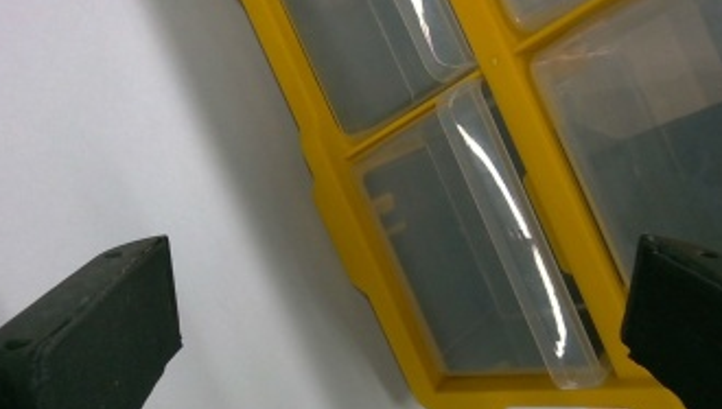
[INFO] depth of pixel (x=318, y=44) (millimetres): 229
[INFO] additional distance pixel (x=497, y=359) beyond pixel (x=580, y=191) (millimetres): 36
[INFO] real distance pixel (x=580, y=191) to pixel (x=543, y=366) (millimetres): 72
